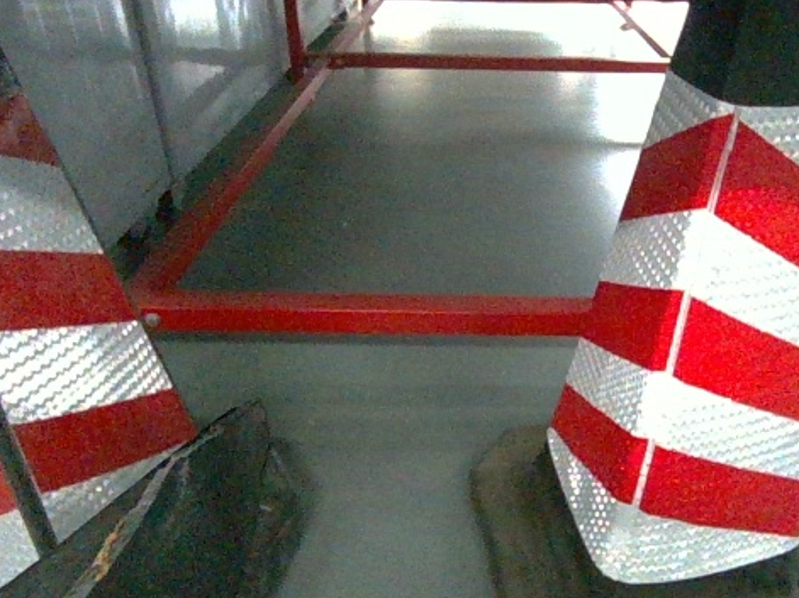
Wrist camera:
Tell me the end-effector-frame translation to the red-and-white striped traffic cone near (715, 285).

right: 15.2 centimetres, then down: 18.0 centimetres, then forward: 34.7 centimetres

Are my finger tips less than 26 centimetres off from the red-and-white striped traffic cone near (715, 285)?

no

